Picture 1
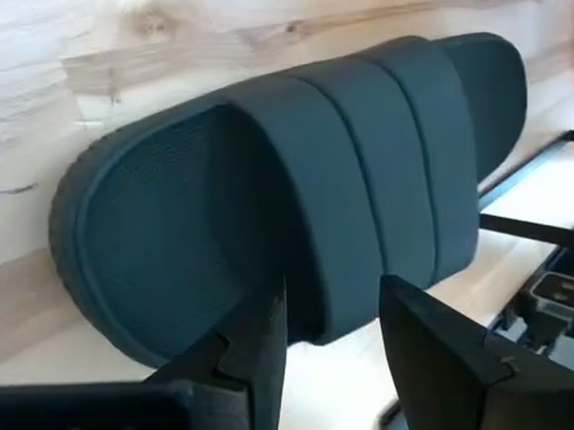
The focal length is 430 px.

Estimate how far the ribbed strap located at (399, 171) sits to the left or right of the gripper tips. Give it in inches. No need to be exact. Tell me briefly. Something like 1 inch to the right.
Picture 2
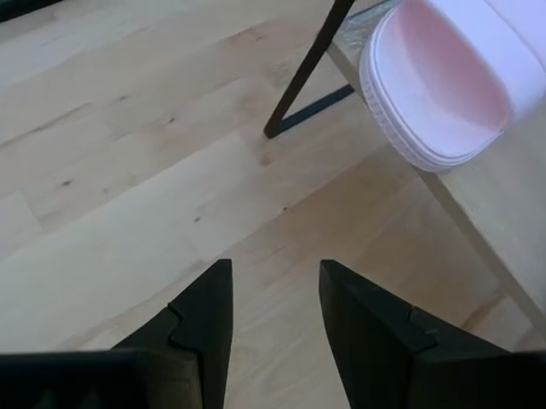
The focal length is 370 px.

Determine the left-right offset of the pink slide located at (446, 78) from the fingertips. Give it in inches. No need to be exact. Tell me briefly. From here, 4 inches to the right.
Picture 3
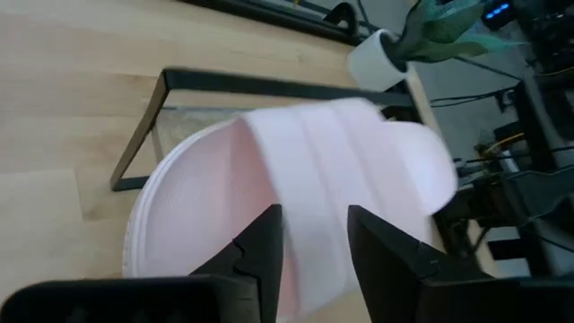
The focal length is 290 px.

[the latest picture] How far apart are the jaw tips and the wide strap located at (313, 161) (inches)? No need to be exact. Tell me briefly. Estimated at 1 inch.
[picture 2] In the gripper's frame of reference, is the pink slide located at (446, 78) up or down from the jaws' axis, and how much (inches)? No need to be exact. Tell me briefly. You need 2 inches up.
